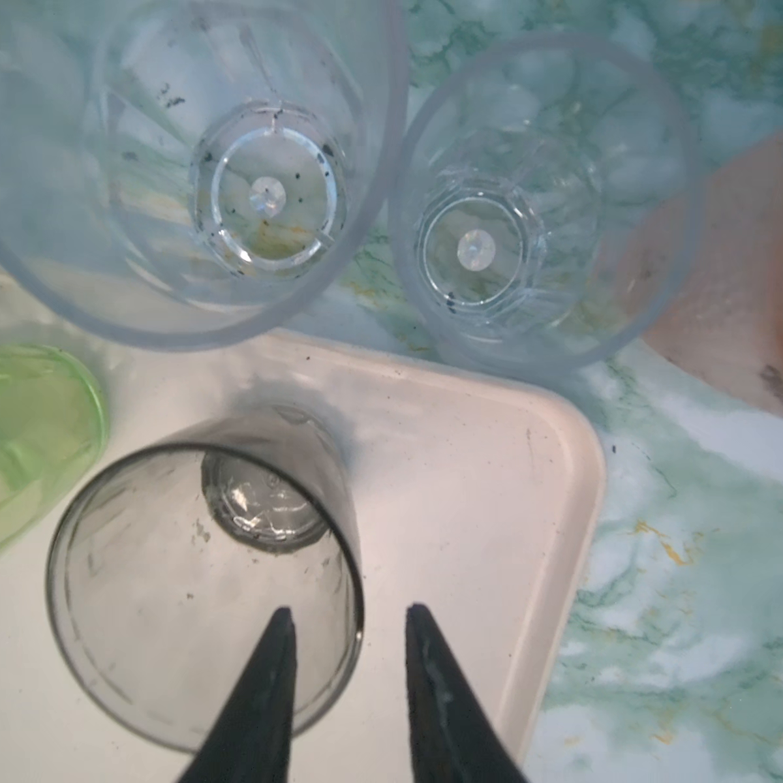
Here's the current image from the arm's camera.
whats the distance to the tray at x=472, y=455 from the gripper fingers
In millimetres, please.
93
